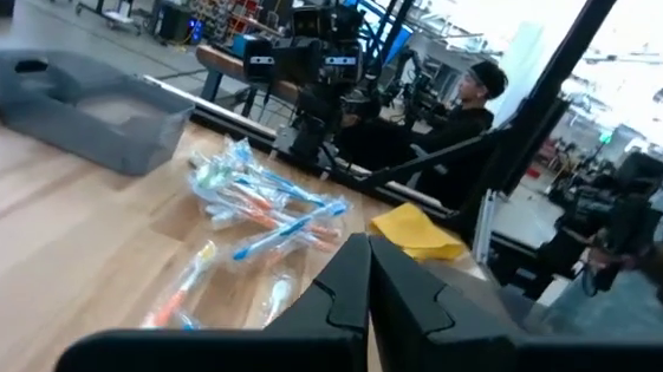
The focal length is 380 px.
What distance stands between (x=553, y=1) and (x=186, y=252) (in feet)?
14.728

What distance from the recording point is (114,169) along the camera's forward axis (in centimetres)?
45.8

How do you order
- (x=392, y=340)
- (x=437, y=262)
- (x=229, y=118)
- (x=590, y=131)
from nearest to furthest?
1. (x=392, y=340)
2. (x=437, y=262)
3. (x=229, y=118)
4. (x=590, y=131)

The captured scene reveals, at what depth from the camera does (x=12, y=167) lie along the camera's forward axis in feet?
1.270

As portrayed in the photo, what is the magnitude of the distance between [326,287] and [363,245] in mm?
26

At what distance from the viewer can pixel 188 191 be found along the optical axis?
489mm

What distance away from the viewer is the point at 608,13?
2.127 feet

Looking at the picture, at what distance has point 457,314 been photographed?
0.063 meters

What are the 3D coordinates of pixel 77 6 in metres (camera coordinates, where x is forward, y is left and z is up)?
(4.578, 3.049, 2.154)

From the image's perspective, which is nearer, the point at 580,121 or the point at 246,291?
the point at 246,291

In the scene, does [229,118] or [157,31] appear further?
[157,31]

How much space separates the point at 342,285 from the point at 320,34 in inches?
22.17

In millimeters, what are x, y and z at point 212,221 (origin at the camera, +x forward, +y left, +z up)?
(447, 139, -42)

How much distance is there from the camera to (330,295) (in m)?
0.070

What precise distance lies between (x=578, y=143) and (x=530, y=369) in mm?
4349

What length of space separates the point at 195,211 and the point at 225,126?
329 millimetres

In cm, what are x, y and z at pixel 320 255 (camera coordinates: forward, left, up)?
(47.5, 1.3, -8.7)

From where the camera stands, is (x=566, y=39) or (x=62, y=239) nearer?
(x=62, y=239)

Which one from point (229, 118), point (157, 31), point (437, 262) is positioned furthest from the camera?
point (157, 31)

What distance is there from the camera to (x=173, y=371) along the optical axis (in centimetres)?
3.5

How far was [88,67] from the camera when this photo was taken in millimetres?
547

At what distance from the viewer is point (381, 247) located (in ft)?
0.315

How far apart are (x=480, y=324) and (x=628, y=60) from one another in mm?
4515
